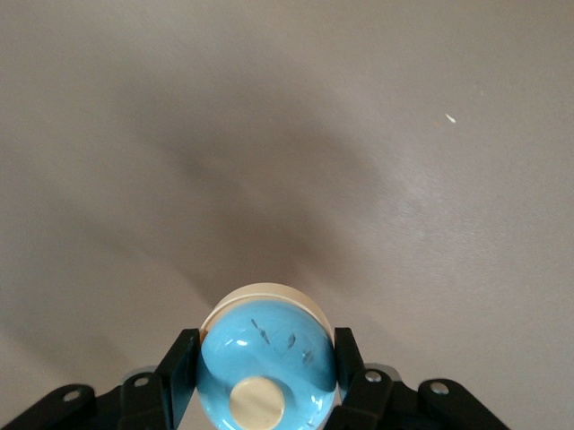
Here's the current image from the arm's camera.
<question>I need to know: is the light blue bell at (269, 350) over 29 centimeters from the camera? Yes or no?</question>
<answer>no</answer>
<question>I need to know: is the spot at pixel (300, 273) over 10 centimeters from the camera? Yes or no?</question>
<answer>yes</answer>
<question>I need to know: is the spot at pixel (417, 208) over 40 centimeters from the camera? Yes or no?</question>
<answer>no</answer>
